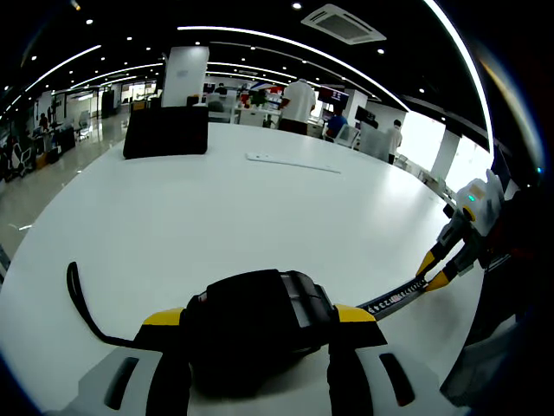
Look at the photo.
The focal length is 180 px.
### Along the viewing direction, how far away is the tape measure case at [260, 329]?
61 millimeters.

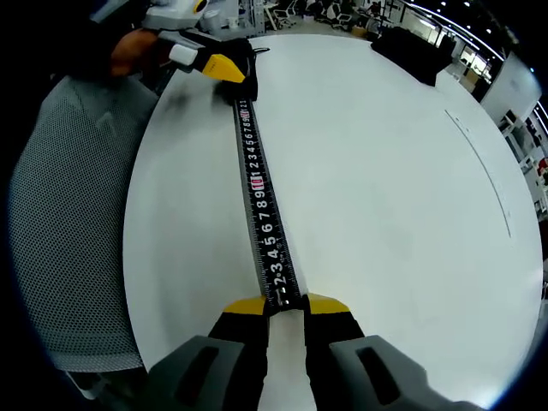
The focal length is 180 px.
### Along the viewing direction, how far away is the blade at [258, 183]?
146 millimeters.

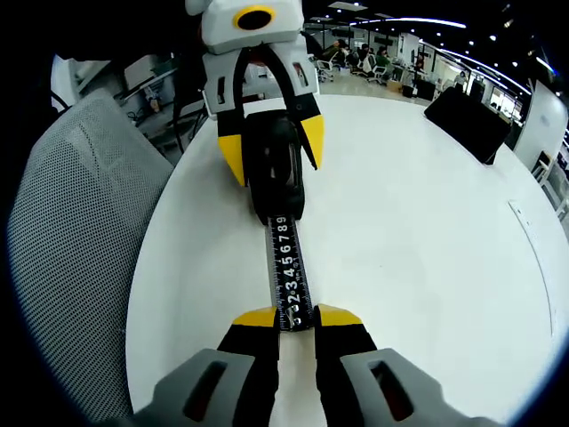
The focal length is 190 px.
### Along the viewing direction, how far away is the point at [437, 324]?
101 millimeters.

